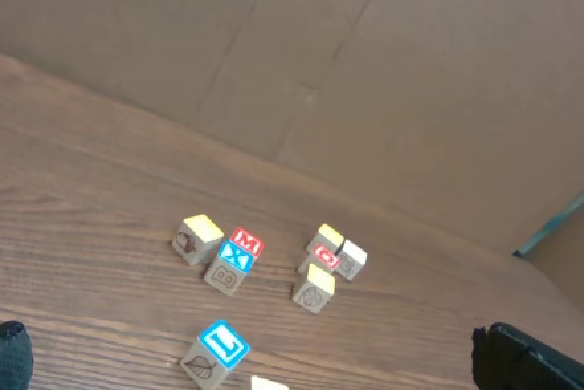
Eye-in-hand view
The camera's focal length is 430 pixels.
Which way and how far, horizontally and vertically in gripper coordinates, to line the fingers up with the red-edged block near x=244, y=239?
left: 0.1 inches, down: 5.7 inches
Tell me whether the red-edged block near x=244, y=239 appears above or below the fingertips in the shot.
above
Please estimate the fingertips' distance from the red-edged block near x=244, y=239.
12.1 inches
